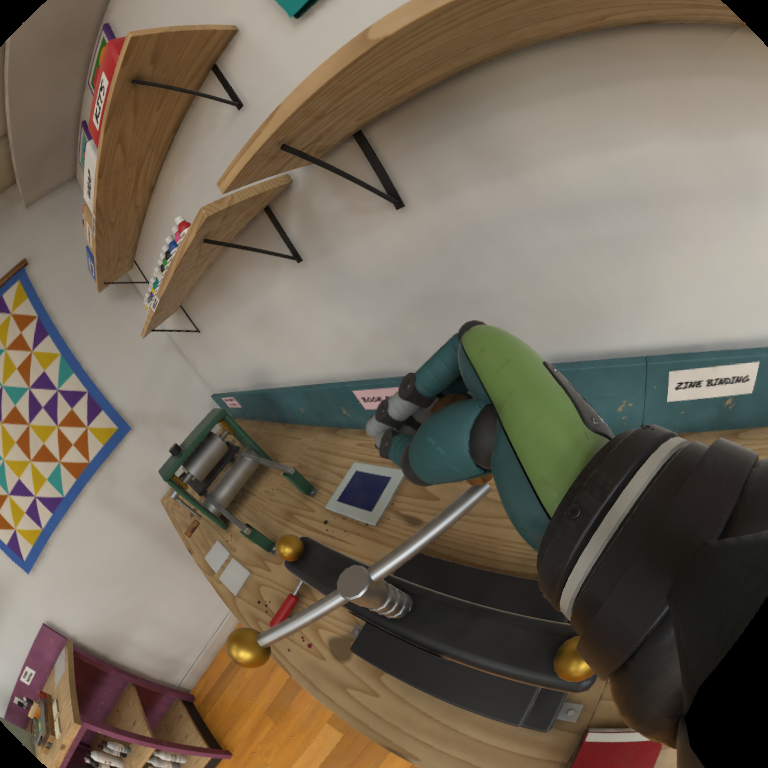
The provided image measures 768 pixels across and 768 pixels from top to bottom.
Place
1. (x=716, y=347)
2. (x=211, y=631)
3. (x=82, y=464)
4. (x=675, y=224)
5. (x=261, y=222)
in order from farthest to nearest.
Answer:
1. (x=211, y=631)
2. (x=82, y=464)
3. (x=261, y=222)
4. (x=716, y=347)
5. (x=675, y=224)

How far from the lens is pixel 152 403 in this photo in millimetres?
1241

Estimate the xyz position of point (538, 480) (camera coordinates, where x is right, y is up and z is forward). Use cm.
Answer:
(4.0, -2.5, 6.9)

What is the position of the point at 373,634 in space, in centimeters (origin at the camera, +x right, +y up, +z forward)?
(-1.4, -33.5, 31.6)

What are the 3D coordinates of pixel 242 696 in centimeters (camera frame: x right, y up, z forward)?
(-77.6, -171.5, 92.5)

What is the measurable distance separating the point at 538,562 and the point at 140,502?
1742mm

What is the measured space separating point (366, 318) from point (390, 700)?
677mm

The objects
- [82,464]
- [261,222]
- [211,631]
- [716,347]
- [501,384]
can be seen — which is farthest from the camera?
[211,631]

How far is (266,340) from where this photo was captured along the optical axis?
0.861 metres

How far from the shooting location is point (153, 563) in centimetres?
110.7

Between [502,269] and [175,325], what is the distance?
138.8cm

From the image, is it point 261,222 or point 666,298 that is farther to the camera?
point 261,222

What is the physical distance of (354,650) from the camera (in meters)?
0.304

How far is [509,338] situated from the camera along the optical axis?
0.115 meters

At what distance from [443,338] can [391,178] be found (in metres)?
0.294

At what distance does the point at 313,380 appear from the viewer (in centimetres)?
88.5

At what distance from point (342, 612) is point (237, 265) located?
0.805 metres

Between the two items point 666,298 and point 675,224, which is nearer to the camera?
point 675,224

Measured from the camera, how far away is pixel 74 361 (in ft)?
2.996

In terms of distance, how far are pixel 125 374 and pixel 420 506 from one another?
1.483 meters

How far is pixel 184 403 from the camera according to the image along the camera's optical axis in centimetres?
137.7

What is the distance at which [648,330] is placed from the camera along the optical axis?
1.096 feet

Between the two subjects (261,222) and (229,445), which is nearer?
(261,222)
